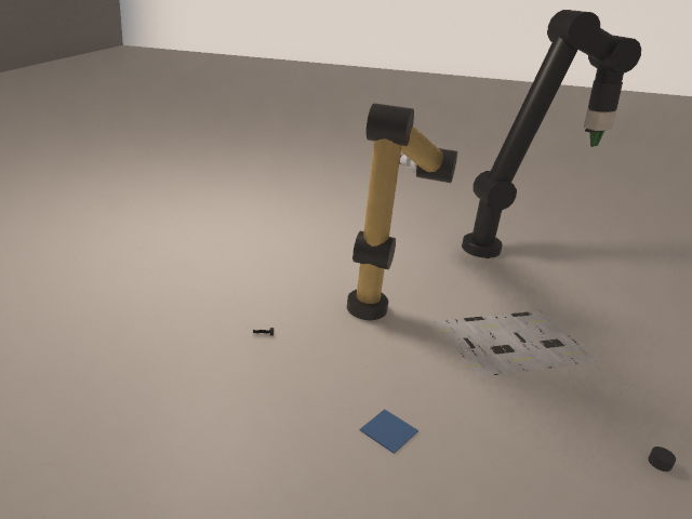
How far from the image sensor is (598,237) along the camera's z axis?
1898 mm

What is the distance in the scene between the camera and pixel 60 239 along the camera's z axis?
151.7cm

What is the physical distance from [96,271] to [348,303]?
646 millimetres

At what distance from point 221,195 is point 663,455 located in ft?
4.863

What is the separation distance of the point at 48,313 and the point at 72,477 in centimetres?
49.5

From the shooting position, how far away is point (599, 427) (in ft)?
3.448

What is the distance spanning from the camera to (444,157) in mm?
1275

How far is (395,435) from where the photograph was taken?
97.2cm

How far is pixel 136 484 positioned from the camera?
32.45 inches

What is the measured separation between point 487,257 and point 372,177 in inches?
24.94

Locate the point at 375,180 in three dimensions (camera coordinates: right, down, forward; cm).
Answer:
(6.2, -16.7, 116.7)

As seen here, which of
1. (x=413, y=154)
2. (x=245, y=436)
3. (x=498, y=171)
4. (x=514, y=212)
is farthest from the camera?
(x=514, y=212)

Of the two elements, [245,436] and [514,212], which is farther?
[514,212]

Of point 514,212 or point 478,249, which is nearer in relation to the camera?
point 478,249

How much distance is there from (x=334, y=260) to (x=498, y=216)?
19.68 inches

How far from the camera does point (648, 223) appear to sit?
2.065m

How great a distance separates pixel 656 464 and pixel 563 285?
2.128 ft

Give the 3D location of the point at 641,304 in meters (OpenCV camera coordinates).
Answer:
(0.776, 0.118, 1.501)

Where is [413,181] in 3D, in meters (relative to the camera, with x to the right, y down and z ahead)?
(0.273, -0.318, 2.266)

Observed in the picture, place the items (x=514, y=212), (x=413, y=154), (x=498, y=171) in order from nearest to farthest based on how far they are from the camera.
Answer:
(x=413, y=154), (x=498, y=171), (x=514, y=212)

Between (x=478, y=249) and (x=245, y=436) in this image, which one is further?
(x=478, y=249)

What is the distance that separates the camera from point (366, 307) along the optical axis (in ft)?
4.213

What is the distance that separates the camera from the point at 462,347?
4.062 feet
